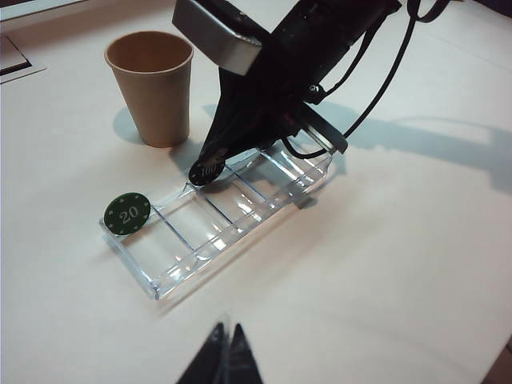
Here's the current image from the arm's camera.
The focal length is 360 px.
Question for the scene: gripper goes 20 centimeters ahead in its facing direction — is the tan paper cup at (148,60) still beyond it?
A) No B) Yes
B
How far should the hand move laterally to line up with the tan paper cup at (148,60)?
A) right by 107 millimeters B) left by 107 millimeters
B
